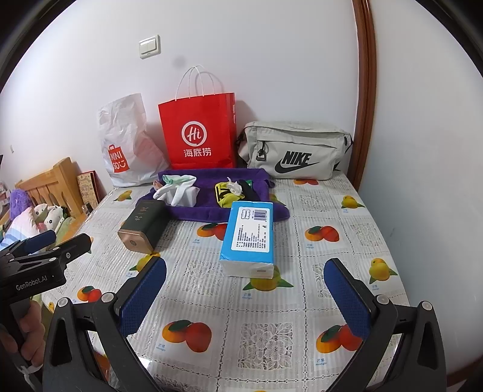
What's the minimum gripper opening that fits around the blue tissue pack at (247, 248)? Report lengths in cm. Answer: About 8.7 cm.
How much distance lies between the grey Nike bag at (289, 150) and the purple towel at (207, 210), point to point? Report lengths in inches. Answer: Looks like 12.3 in.
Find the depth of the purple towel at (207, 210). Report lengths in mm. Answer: I'd estimate 433 mm.
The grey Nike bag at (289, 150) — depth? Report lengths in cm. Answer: About 54.7 cm.
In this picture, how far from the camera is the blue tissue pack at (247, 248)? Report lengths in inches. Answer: 12.2 in.
